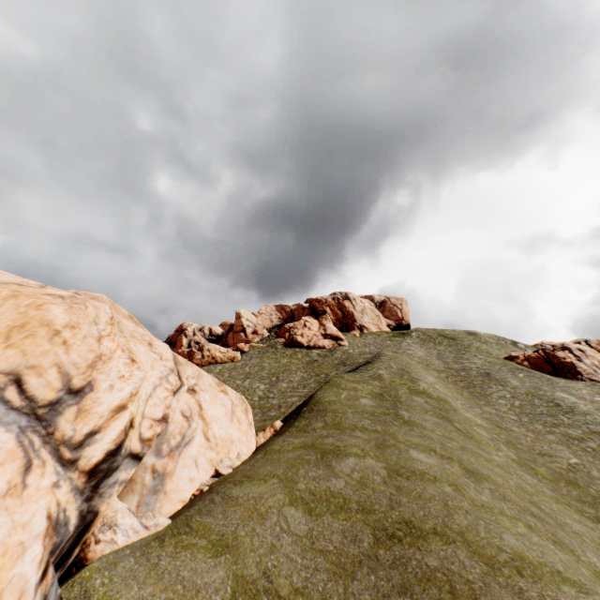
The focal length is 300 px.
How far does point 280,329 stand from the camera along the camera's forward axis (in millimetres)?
65938

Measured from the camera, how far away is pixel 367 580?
8102 mm

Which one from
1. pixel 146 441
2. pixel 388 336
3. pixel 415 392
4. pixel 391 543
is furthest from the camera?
pixel 388 336

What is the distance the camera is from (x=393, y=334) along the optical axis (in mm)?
65500

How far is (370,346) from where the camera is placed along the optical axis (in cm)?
5588

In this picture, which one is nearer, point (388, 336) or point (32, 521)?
point (32, 521)

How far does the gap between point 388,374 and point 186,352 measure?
146ft

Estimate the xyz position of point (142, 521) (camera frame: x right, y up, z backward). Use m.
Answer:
(-4.91, -6.93, -9.38)

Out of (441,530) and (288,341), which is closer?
(441,530)

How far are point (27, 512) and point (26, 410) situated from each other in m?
2.15

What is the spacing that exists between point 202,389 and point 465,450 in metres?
14.8

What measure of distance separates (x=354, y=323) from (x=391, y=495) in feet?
186

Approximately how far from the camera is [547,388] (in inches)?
1328

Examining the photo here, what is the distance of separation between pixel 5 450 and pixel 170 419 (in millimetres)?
7329

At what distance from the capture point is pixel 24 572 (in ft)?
18.6

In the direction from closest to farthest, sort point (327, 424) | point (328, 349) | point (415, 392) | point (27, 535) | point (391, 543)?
point (27, 535) → point (391, 543) → point (327, 424) → point (415, 392) → point (328, 349)

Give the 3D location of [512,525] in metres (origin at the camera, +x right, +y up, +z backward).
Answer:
(7.18, -7.63, -10.15)

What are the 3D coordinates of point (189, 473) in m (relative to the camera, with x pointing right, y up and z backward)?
(-4.83, -7.62, -13.15)

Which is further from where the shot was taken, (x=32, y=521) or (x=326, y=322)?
(x=326, y=322)

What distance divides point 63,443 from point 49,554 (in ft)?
7.50

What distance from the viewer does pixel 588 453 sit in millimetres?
20953

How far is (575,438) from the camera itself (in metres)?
23.0

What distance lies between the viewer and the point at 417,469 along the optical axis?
13062mm
